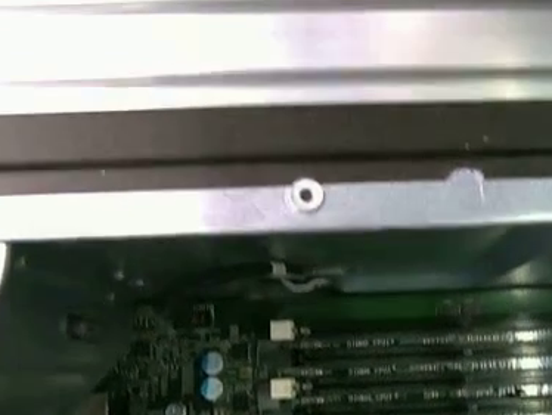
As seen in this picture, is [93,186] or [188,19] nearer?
[93,186]

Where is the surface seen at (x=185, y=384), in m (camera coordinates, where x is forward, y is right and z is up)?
(0.220, -0.034, -0.067)

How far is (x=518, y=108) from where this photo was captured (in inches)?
3.29

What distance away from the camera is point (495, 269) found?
20.5 cm

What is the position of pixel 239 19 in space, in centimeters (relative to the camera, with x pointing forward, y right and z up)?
(28.3, -1.7, 8.9)

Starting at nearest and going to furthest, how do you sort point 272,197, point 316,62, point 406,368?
point 272,197
point 406,368
point 316,62

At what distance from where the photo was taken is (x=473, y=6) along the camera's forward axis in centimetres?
28.1

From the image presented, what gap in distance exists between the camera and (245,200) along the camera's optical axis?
8.3 centimetres

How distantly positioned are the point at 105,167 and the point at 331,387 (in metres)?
0.156

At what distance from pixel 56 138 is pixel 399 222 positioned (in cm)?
5.0

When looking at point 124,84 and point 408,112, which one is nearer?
point 408,112

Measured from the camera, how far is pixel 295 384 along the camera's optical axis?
20.8 cm

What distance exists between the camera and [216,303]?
0.228m

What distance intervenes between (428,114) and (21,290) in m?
0.082

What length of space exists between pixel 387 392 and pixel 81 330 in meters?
0.120

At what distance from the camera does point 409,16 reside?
0.922ft

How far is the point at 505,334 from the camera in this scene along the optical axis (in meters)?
0.218

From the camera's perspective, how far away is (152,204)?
8.4cm

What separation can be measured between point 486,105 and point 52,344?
0.105 meters

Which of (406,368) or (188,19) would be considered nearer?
(406,368)

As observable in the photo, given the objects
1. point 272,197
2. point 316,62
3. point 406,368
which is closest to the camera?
point 272,197

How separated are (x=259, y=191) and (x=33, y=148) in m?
0.032

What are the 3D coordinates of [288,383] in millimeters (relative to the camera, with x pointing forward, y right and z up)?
(200, 4, -61)
